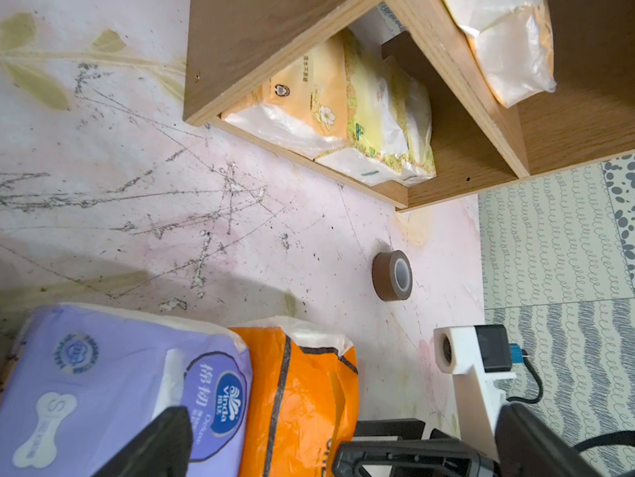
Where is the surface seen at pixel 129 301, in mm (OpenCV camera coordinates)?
(-109, 34, 211)

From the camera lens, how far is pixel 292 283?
309 millimetres

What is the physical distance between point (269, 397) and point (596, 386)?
707 millimetres

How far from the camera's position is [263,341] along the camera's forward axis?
198mm

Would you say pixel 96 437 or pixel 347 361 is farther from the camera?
pixel 347 361

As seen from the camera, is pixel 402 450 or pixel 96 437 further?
pixel 402 450

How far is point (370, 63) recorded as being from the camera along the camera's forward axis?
12.99 inches

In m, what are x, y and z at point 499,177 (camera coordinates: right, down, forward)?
(0.217, -0.068, 0.389)

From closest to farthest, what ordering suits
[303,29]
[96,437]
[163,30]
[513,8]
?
[96,437] → [303,29] → [513,8] → [163,30]

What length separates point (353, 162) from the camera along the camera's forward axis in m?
0.321

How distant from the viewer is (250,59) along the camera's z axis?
0.675 ft

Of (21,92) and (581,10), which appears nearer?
(21,92)

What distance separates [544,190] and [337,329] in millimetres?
739

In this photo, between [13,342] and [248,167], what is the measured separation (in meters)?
0.179

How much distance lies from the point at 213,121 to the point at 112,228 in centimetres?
10.1

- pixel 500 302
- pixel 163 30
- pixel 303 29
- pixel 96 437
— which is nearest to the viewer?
pixel 96 437

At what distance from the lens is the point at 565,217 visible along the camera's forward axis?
0.745 meters

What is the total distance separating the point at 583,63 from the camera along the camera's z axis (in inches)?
13.56

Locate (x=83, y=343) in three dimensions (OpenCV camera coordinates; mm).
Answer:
(-93, 39, 146)

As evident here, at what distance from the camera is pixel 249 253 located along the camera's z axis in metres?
0.281

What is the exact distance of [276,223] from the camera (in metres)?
0.307

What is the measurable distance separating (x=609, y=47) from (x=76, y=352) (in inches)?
19.59

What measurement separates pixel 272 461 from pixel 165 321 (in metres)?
0.087
